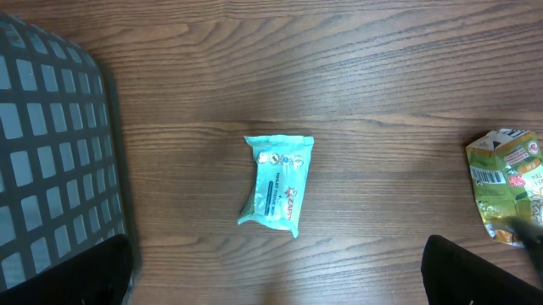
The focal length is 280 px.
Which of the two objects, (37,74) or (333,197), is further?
(333,197)

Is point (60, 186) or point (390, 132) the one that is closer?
point (60, 186)

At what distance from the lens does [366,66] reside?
329 mm

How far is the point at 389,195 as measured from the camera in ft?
1.17

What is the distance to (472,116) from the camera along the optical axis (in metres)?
0.33

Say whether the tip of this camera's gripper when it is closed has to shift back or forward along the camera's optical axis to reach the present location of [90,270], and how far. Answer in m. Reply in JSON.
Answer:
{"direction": "back", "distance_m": 0.024}

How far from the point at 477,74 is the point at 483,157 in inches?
3.81

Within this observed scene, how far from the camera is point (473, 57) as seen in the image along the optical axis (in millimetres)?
317

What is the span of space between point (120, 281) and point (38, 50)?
24.9 cm

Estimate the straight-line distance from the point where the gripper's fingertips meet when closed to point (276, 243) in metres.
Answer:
0.30

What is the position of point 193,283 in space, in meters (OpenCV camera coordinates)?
(-0.118, 0.192, 0.403)

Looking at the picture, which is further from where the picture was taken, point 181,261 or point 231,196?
point 181,261

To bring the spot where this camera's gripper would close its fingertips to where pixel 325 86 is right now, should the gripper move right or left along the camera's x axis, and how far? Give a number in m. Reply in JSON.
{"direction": "right", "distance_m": 0.064}

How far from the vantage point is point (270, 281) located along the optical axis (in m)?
0.39

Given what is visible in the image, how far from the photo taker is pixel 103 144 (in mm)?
313

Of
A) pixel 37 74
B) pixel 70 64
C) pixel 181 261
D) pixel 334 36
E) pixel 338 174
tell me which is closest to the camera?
pixel 37 74

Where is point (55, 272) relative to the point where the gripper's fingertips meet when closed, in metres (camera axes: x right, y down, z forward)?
(-0.051, -0.005, -0.030)

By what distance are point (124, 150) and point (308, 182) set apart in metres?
0.25

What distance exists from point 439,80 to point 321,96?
0.459 ft

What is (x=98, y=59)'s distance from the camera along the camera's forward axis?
355mm

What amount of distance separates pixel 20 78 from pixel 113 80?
144 mm

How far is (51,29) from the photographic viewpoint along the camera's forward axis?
0.35 metres

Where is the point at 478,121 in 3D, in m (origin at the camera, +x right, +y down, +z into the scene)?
(0.248, -0.038, 0.329)

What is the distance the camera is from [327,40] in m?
0.33

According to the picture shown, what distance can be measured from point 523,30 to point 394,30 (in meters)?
0.14

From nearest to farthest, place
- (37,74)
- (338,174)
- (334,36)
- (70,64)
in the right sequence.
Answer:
(37,74)
(70,64)
(334,36)
(338,174)

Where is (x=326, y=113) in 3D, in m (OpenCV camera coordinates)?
(0.065, -0.050, 0.343)
